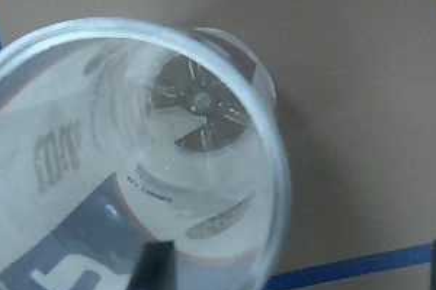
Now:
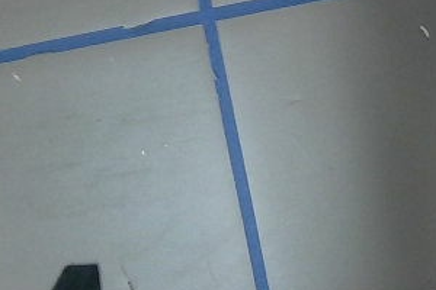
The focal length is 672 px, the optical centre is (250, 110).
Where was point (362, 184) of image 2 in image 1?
out of view
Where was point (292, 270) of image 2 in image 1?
out of view
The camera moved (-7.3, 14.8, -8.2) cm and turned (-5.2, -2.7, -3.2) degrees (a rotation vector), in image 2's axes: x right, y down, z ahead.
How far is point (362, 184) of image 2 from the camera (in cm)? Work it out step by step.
In image 1: out of view, so can't triangulate
Estimated depth ≈ 48.5 cm
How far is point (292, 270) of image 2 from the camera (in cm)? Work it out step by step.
In image 1: out of view, so can't triangulate
Estimated depth ≈ 49.6 cm
